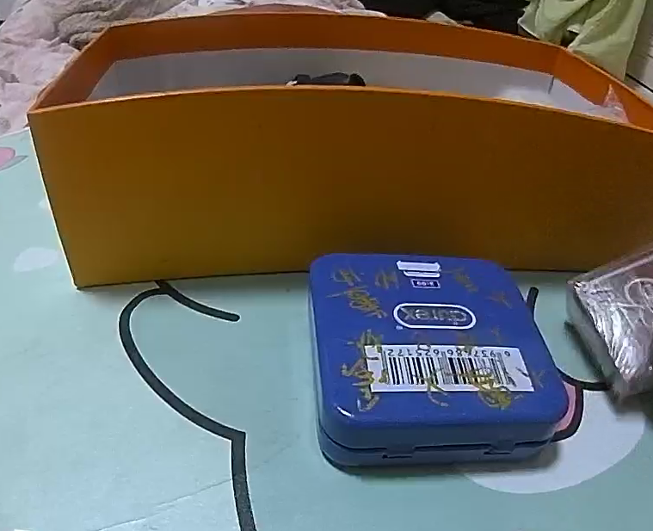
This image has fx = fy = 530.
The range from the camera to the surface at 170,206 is sixteen centimetres.
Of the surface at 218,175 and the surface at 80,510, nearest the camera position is the surface at 80,510.
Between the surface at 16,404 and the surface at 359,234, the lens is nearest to the surface at 16,404.
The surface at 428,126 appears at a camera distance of fifteen centimetres.
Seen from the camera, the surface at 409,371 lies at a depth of twelve centimetres.
